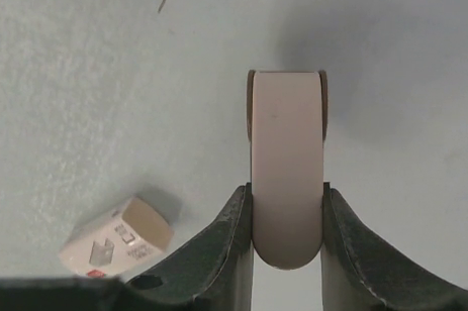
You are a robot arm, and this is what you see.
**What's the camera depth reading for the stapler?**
approximately 134mm

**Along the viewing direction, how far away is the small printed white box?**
approximately 214mm

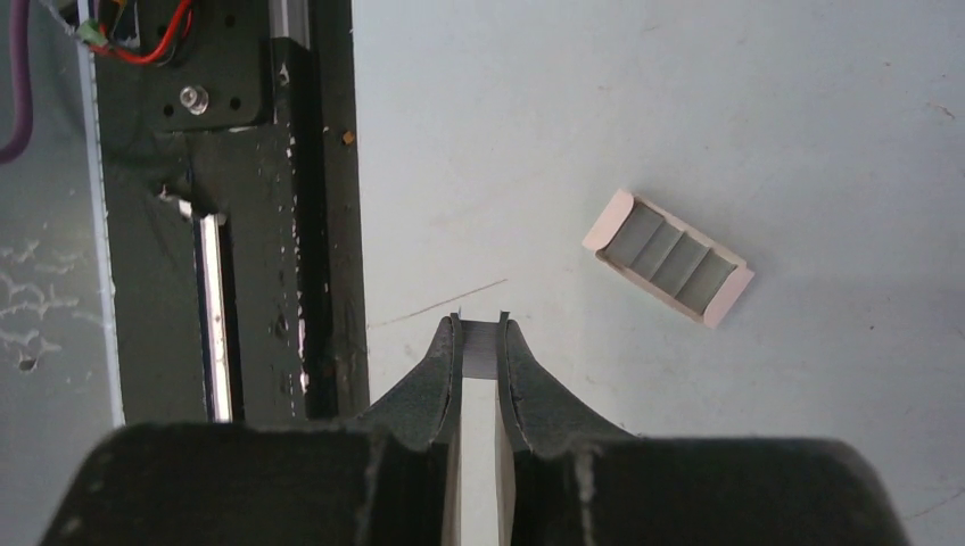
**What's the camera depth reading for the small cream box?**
approximately 214mm

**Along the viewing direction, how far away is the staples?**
approximately 112mm

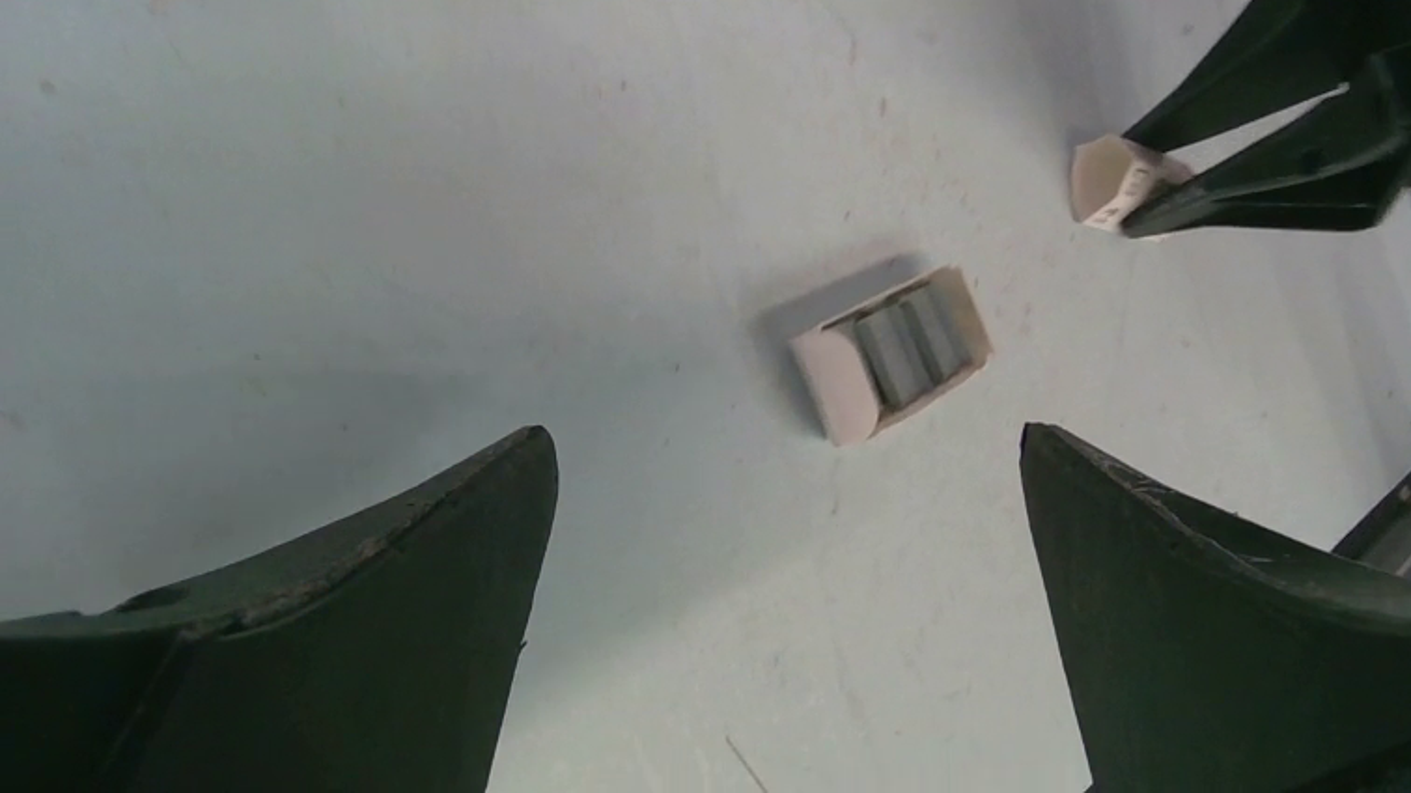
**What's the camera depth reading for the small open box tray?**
approximately 203mm

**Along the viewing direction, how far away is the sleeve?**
approximately 288mm

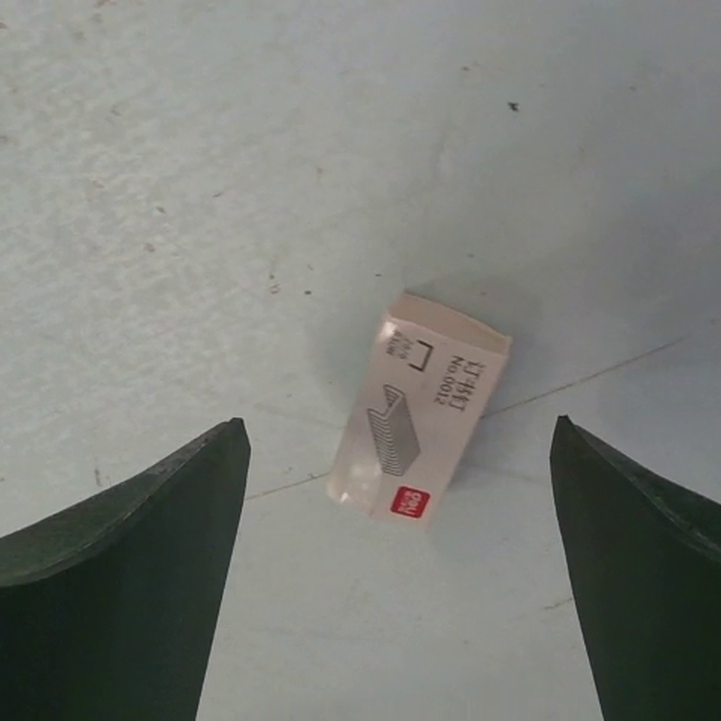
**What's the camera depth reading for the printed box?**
approximately 153mm

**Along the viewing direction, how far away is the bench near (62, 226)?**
approximately 166mm

